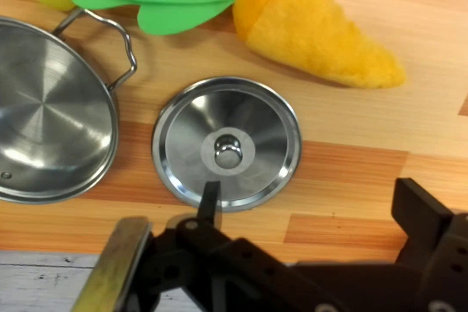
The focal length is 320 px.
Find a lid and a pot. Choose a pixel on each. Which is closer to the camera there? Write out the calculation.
Lid: pixel (228, 147), depth: about 21.1 cm
Pot: pixel (43, 108), depth: about 18.3 cm
Depths: 18.3 < 21.1
Answer: pot
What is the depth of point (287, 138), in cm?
21.1
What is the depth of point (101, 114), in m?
0.185
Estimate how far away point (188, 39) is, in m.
0.181
